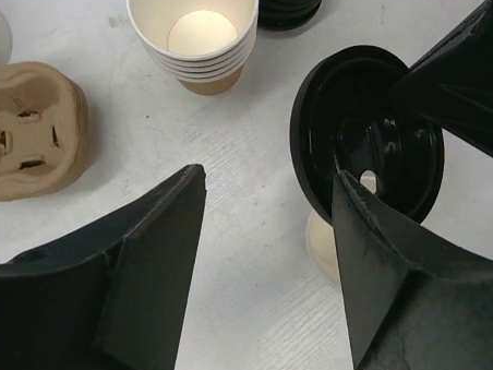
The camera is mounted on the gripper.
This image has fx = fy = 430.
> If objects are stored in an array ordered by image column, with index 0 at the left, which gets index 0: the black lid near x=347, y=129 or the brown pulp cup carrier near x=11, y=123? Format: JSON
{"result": "the brown pulp cup carrier"}
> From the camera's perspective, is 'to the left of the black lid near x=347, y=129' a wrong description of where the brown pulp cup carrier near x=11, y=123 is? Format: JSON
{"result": "no"}
